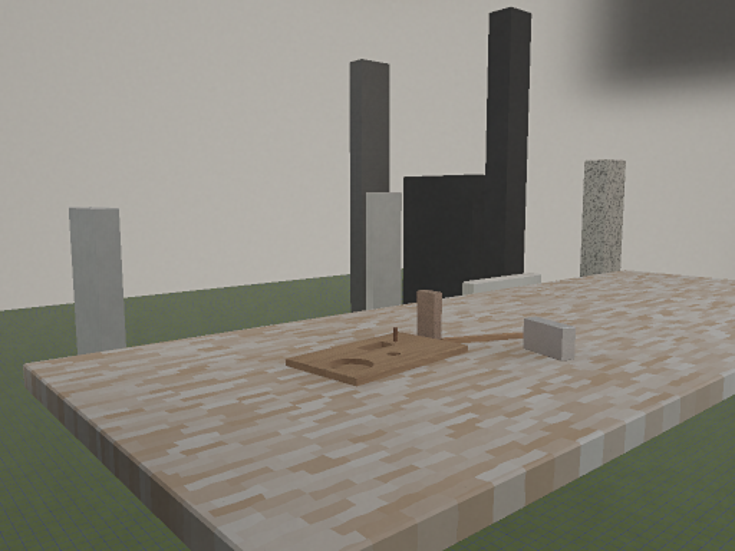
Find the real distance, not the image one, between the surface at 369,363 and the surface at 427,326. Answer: 15.0 centimetres
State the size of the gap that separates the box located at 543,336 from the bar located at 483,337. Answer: 4.5 centimetres
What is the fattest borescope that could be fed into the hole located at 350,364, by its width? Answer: 5.0 centimetres
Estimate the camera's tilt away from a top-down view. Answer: 83 degrees
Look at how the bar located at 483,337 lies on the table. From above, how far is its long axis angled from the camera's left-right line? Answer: 17 degrees
